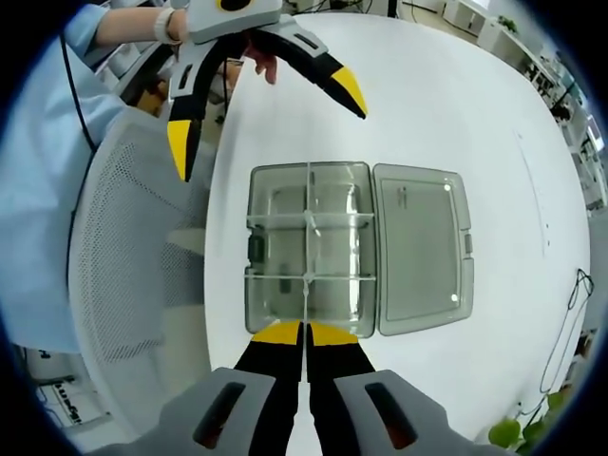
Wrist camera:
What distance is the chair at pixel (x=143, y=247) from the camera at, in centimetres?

19.7 cm.

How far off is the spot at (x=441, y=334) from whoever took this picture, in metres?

Approximately 0.176 m.

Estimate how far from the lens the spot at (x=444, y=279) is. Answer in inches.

Roughly 6.6 in from the viewpoint.

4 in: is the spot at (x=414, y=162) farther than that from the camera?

Yes

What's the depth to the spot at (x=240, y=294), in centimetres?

It's roughly 21.6 cm from the lens.

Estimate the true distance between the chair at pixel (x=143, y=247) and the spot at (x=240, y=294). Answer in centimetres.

I get 14.4 cm.

